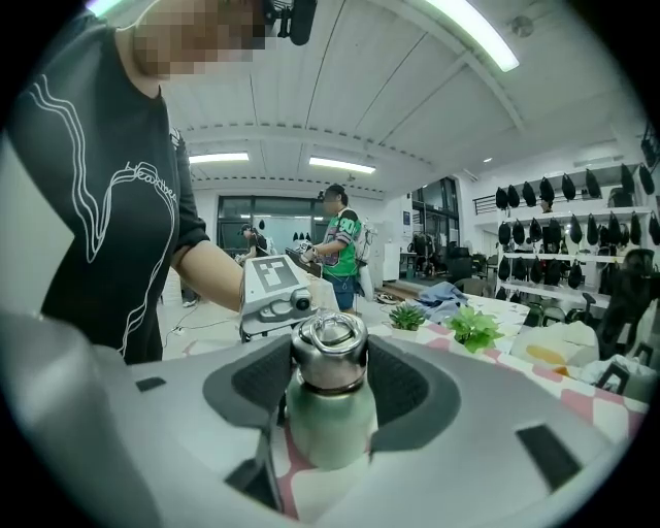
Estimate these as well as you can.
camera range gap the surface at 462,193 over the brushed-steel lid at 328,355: 428 cm
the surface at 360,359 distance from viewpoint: 10 cm
